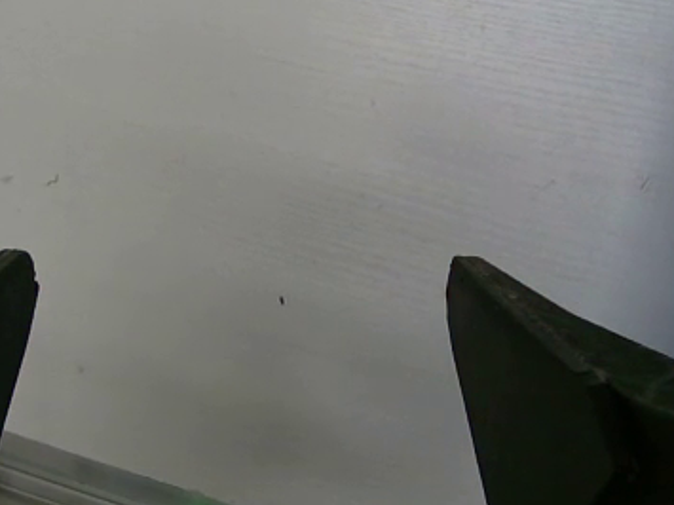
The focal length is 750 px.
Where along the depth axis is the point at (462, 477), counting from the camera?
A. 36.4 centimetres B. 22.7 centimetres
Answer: A.
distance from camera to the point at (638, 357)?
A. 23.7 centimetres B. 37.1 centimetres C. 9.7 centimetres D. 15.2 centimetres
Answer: C.
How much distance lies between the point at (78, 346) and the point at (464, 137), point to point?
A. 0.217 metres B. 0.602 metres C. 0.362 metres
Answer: A.
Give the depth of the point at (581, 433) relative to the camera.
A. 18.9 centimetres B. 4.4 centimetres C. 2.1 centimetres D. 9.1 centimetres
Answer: D.
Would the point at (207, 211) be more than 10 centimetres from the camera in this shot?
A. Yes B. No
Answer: A.
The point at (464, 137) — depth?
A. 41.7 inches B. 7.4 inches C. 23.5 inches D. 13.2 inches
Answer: D.
